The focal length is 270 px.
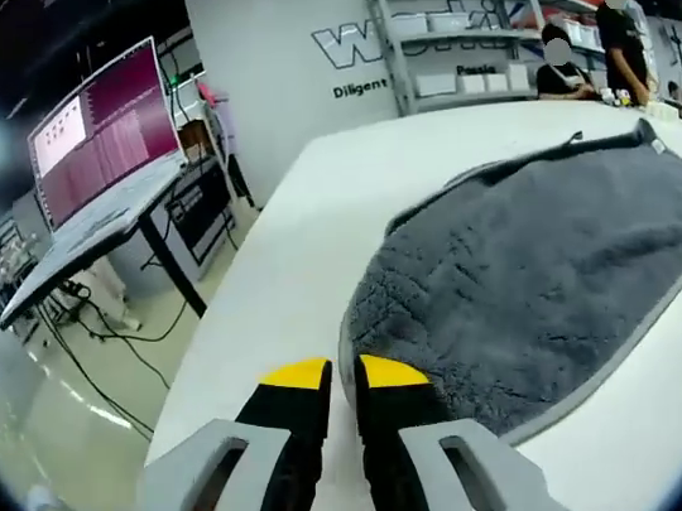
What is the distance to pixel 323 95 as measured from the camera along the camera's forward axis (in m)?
2.238

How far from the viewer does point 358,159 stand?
533 mm

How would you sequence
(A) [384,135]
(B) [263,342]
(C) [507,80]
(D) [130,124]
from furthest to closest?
(C) [507,80], (A) [384,135], (D) [130,124], (B) [263,342]

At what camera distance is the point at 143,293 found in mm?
2007

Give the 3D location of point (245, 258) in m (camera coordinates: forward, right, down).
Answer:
(0.311, -0.116, 0.004)

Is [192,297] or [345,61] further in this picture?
[345,61]

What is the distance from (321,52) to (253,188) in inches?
61.19

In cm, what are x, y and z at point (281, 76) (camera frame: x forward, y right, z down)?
(207.7, -57.1, -168.4)

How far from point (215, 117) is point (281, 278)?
94.94 inches

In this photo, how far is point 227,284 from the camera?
274 millimetres

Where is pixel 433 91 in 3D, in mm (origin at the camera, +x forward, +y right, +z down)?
(1961, 833, -1451)

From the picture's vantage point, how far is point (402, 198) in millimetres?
322

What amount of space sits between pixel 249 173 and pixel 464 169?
8.341 feet

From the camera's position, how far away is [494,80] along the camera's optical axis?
1.796 m

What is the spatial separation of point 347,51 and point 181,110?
211.9 cm

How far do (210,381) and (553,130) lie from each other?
731 mm

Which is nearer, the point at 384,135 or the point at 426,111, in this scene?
the point at 384,135

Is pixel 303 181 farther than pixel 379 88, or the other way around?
pixel 379 88

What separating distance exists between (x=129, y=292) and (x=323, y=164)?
8.209ft

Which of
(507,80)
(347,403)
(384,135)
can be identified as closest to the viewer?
(347,403)

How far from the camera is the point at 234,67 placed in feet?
6.324

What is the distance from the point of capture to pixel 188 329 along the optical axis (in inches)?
64.18

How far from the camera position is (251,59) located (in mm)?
1931
